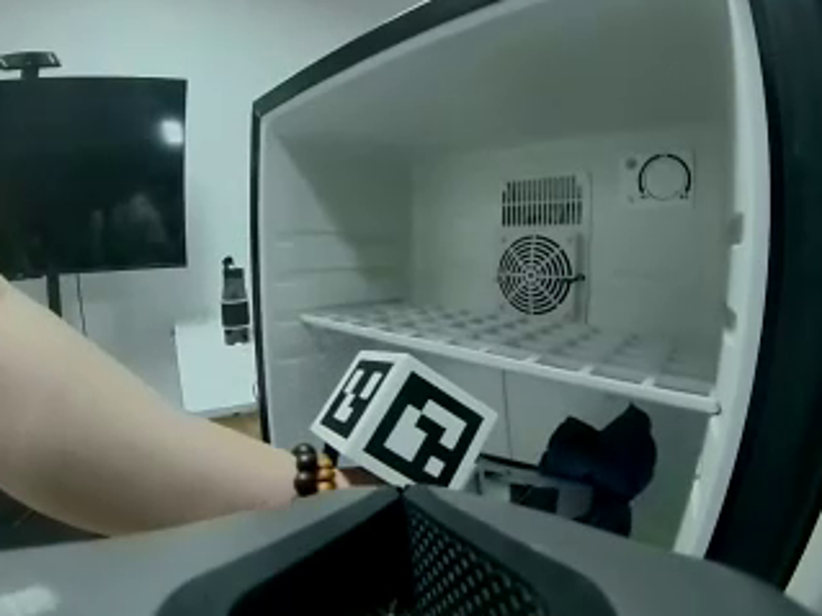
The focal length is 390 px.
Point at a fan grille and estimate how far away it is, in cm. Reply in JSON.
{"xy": [537, 269], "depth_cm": 38.1}
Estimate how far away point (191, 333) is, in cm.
133.3
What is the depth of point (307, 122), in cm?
33.5
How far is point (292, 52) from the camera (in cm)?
180.3
